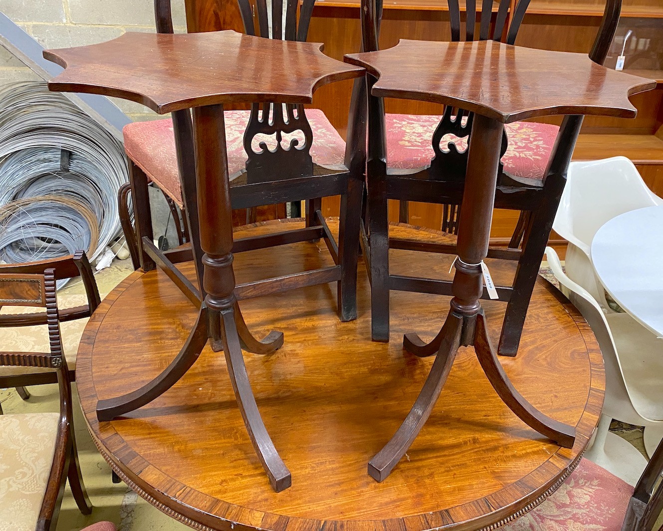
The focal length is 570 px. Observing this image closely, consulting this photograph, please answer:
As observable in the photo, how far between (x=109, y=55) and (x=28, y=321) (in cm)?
68

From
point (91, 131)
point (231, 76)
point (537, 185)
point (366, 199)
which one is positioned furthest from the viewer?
point (91, 131)

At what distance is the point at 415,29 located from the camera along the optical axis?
2.41m

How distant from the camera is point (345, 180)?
49.3 inches

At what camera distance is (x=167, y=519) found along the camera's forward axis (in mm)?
1558

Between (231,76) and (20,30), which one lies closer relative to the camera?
(231,76)

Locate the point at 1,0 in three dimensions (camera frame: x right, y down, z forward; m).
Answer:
(-1.44, -1.16, 2.47)

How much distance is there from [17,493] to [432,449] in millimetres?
817

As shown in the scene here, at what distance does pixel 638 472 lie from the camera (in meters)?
1.70

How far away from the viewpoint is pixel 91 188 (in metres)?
2.71

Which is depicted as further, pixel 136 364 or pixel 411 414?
pixel 136 364

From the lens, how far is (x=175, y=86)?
31.4 inches

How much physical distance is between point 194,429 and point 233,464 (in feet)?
0.38

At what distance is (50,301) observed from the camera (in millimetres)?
1175

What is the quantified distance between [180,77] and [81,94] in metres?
1.82

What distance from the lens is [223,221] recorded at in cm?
94

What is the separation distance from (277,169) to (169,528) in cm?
104

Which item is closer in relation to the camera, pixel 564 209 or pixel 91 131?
pixel 564 209

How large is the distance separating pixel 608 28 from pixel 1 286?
131 cm

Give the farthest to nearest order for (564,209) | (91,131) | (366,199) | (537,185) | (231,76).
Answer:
(91,131)
(564,209)
(366,199)
(537,185)
(231,76)

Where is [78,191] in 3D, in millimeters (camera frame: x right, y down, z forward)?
(-1213, -356, 2711)

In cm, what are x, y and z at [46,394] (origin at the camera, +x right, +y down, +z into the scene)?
(-99, 45, 196)

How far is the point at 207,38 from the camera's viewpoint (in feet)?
3.83
